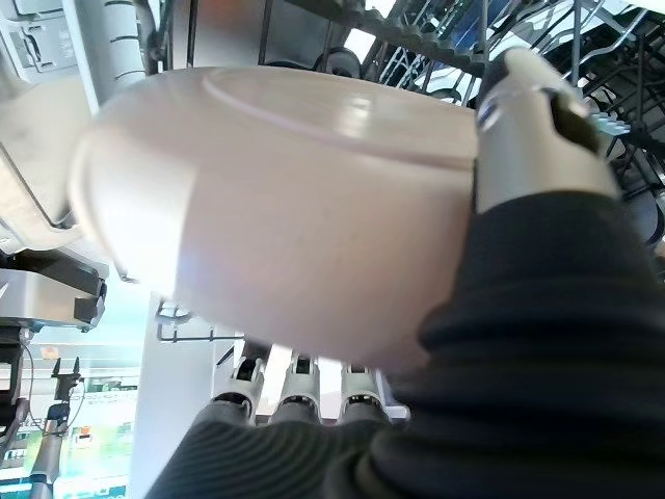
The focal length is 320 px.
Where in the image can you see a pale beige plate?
(292, 208)

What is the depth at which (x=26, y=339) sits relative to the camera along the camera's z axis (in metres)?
1.438

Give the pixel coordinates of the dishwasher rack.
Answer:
(436, 43)
